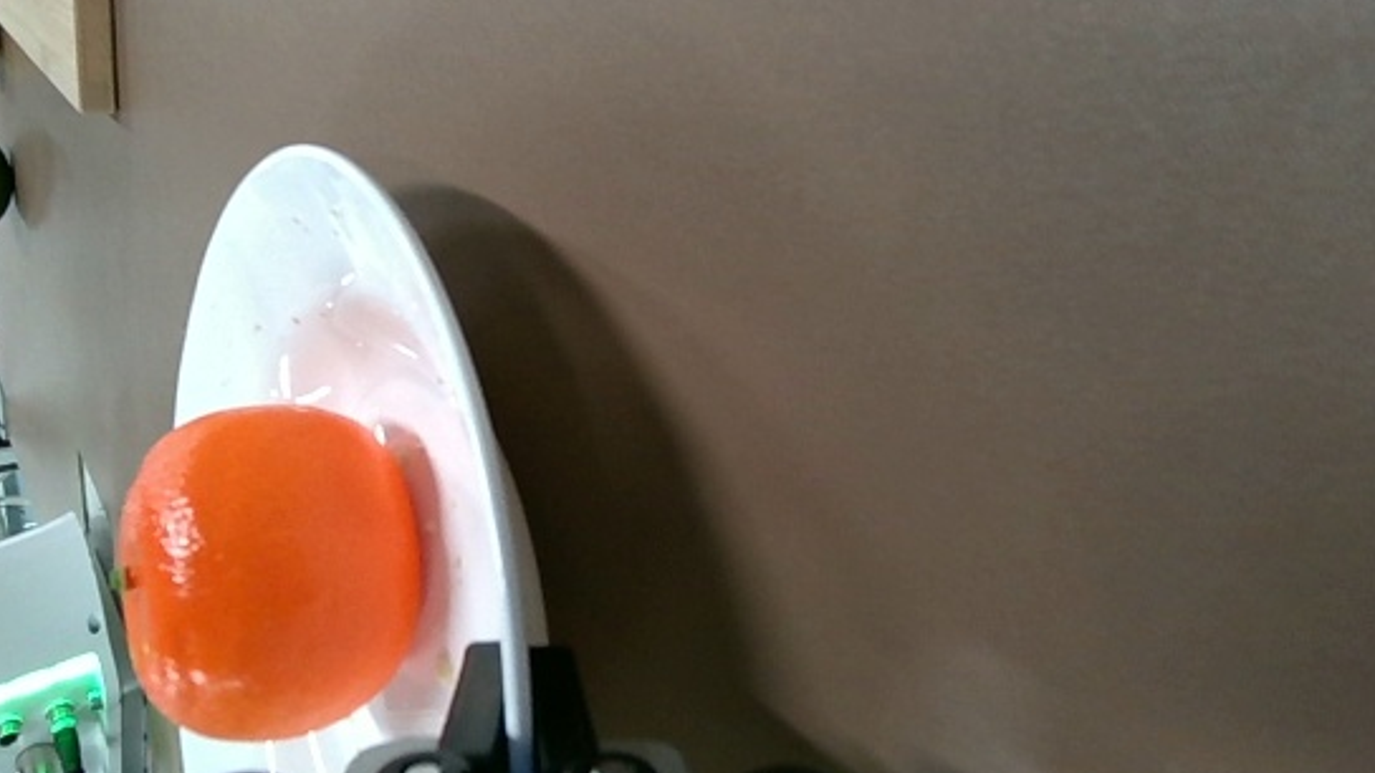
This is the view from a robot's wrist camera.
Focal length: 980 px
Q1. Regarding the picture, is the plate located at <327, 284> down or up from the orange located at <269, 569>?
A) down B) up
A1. B) up

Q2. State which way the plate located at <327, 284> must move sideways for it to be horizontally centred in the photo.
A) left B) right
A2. B) right

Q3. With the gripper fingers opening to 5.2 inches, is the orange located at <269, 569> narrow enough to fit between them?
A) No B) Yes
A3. B) Yes

